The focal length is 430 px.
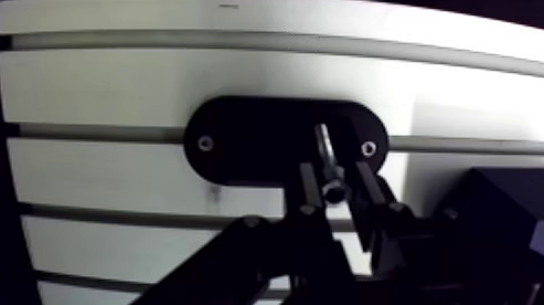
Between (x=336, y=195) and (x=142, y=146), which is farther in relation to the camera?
(x=142, y=146)

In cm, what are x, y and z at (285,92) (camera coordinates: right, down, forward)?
(0.7, -3.0, 21.2)

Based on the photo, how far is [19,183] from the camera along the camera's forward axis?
0.721 feet

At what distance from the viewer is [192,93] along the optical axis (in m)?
0.210

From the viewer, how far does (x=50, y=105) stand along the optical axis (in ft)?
0.677

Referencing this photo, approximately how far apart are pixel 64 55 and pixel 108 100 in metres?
0.034

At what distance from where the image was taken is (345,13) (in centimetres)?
20.1

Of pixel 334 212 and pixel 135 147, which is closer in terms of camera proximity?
pixel 135 147

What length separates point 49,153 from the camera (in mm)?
215

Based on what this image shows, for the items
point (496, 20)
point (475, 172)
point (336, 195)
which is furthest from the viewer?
point (475, 172)

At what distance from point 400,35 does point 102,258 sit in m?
0.213

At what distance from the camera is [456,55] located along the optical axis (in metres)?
0.216

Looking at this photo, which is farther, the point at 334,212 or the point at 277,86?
the point at 334,212

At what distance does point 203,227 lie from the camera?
0.779 ft

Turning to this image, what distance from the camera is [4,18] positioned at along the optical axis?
189 millimetres

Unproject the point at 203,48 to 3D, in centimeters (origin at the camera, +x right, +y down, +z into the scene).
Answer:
(-3.4, -5.2, 20.5)

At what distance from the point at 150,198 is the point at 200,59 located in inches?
3.20

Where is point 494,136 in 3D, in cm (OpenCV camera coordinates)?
(13.2, -0.9, 22.7)

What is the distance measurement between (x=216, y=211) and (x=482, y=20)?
182mm

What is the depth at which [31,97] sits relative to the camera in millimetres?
204

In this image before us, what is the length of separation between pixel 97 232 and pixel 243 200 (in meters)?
0.090

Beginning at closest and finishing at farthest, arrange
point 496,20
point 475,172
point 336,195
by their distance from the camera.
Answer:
point 336,195
point 496,20
point 475,172

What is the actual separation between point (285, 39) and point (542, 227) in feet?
0.515
